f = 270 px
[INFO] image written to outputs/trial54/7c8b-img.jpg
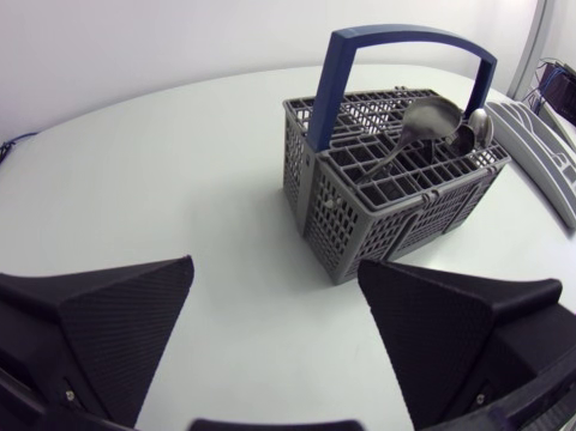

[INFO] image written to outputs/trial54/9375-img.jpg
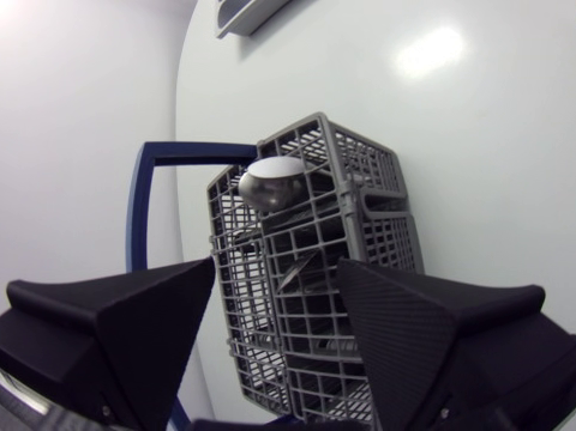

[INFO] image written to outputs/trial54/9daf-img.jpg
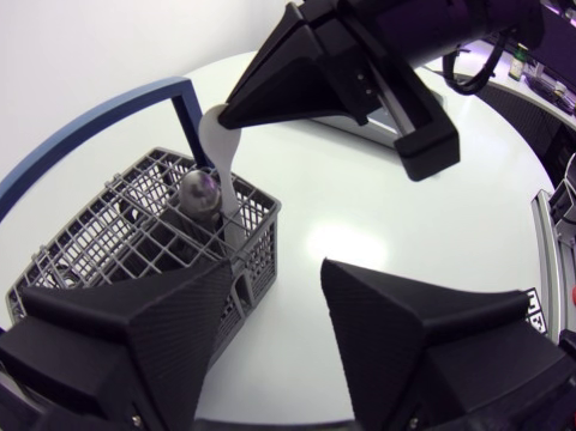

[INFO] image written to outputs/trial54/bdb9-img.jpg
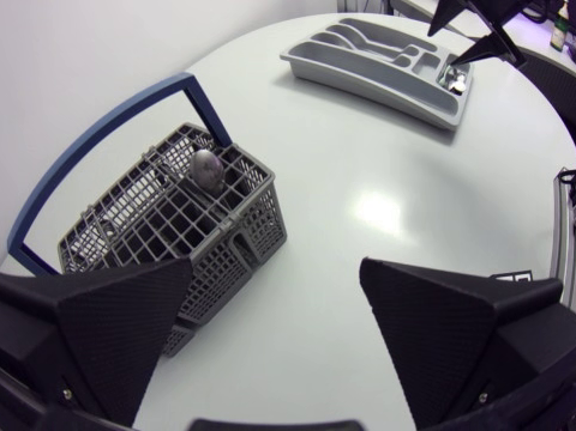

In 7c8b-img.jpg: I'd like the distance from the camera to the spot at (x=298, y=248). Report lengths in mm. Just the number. 282
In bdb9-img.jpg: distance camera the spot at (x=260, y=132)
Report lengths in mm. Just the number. 436
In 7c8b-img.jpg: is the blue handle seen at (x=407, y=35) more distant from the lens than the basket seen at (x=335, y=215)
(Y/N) N
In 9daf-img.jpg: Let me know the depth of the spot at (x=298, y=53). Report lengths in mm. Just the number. 103
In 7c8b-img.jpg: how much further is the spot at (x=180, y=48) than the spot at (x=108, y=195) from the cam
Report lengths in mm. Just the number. 143
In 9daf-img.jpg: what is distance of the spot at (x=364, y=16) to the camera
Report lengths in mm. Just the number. 88
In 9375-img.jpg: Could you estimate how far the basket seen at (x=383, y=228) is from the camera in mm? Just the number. 181
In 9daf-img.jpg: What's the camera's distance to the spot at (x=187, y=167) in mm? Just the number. 220
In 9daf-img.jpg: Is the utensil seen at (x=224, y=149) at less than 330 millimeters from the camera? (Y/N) Y
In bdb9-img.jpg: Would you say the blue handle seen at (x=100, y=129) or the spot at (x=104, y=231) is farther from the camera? spot at (x=104, y=231)
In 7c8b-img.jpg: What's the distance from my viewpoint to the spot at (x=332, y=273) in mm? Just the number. 250
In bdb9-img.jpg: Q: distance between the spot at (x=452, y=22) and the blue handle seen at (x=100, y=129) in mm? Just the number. 1088
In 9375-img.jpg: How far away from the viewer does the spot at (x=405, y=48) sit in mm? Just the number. 221
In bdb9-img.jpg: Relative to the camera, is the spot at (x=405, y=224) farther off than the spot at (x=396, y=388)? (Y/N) Y
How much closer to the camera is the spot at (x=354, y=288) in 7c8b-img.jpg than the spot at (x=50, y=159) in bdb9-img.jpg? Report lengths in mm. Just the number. 178
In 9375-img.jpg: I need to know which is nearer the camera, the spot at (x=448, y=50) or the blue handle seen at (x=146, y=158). blue handle seen at (x=146, y=158)
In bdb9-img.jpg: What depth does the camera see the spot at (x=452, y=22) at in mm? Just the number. 655
